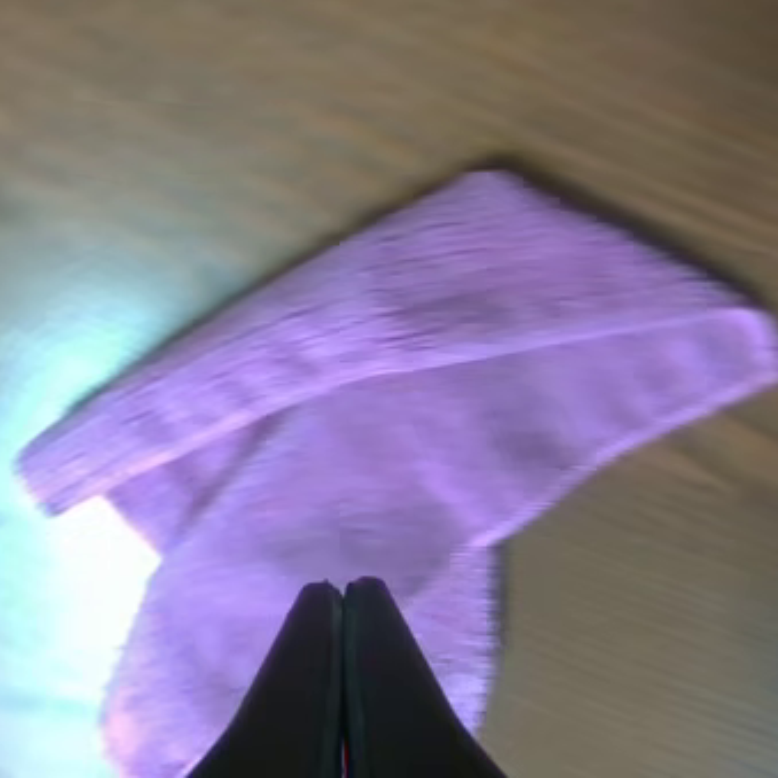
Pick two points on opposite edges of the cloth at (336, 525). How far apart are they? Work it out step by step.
Actual size ≈ 24.7 cm
Edges: (124, 653), (730, 290)
Size in pixels = √((730 - 124)² + (653 - 290)²) = 706 px
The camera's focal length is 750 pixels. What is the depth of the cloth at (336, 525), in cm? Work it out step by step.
Depth = focal length · actual size / size in pixels = 750 · 24.7 / 706 = 26.2 cm
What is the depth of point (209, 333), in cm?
24.9
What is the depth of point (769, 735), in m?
0.291
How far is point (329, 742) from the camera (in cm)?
6.1
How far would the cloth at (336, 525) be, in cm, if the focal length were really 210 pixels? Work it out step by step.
Depth = focal length · actual size / size in pixels = 210 · 24.7 / 706 = 7.3 cm
